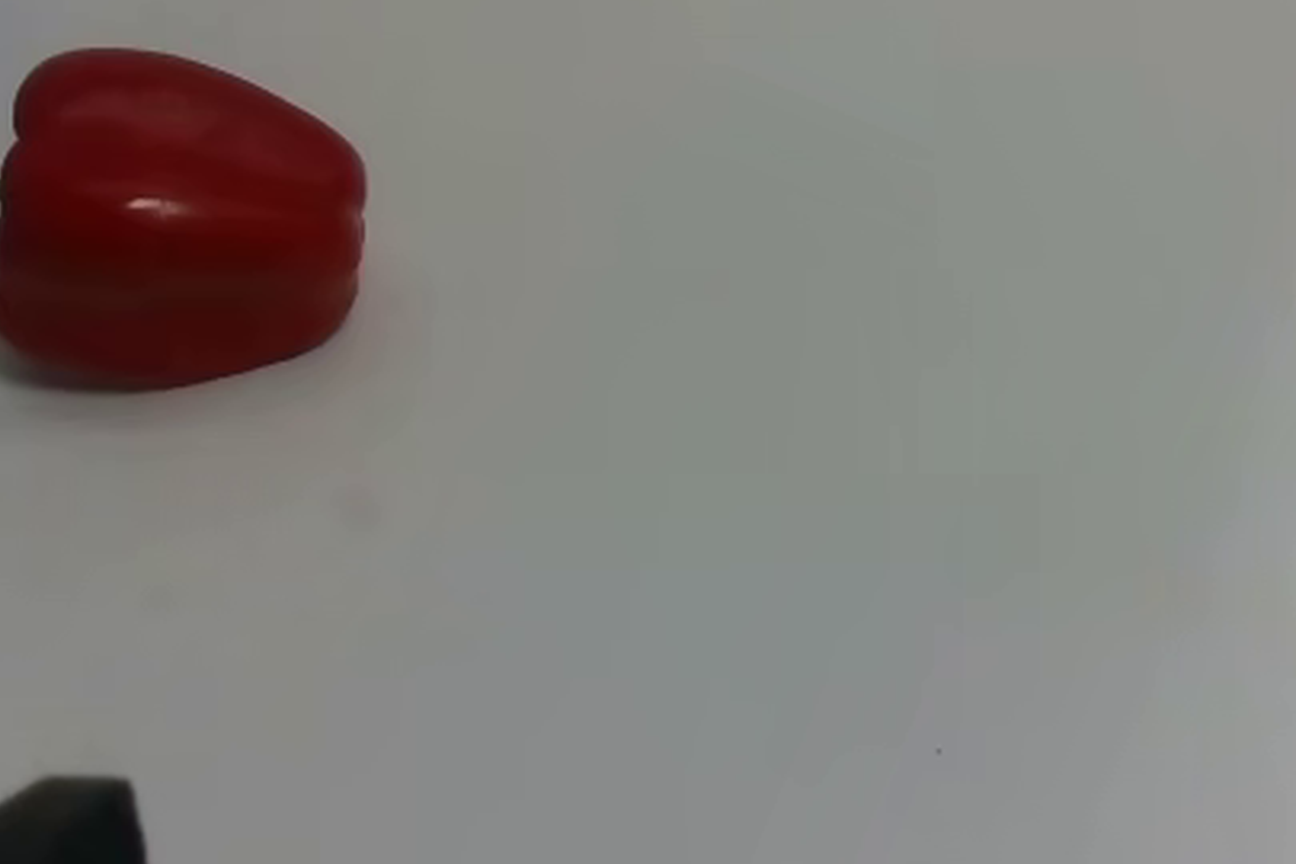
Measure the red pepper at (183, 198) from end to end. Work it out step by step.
True size ~ 8.1 cm
Opposite edges: (155, 389), (204, 66)
Size in pixels = sqrt((204 - 155)**2 + (389 - 66)**2) = 327 px
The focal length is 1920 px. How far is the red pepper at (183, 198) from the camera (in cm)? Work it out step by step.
Depth = focal length * true size / size in pixels = 1920 * 8.1 / 327 = 47.6 cm
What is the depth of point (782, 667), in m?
0.444
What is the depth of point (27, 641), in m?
0.445
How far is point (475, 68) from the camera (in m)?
0.585
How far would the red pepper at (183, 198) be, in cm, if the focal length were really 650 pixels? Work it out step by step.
Depth = focal length * true size / size in pixels = 650 * 8.1 / 327 = 16.1 cm
